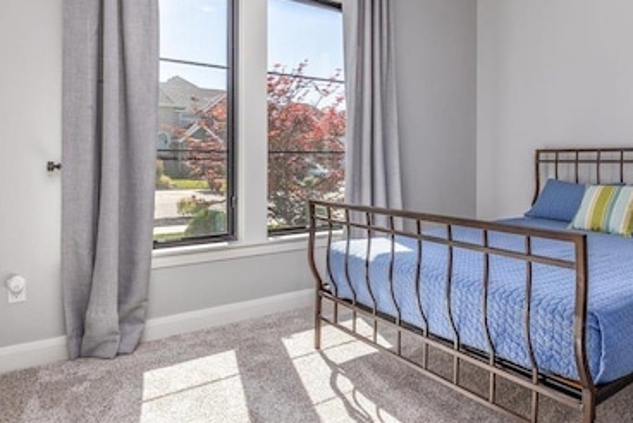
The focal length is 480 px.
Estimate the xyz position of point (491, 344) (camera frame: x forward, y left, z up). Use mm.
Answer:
(1601, -591, -441)

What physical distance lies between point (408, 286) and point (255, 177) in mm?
1504

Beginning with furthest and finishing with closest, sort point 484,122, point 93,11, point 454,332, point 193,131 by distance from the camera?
point 484,122 → point 193,131 → point 93,11 → point 454,332

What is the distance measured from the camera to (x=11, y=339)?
2530 mm

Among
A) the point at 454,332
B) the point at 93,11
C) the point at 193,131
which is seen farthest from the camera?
the point at 193,131

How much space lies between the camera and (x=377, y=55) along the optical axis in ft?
11.1

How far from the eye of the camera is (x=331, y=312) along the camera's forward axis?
10.4 feet

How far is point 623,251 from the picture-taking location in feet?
7.06

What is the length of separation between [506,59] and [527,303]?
3.09 metres

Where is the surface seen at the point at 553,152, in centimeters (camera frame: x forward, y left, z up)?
(355, -186, 47)

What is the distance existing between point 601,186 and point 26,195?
325 centimetres

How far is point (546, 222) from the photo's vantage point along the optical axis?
312 cm

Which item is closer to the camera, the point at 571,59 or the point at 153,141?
the point at 153,141

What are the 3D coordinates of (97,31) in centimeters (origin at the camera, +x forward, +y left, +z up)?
(251, 109, 92)

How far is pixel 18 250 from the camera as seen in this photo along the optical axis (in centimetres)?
251

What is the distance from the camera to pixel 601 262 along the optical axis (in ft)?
6.42

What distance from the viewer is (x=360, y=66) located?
3.36m

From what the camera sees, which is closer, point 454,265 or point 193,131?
point 454,265

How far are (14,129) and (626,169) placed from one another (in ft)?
12.1

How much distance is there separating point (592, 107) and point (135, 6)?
3100mm

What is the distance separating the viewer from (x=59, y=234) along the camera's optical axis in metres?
2.58

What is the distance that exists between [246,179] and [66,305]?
3.76 ft

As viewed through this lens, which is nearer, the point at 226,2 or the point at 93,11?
the point at 93,11
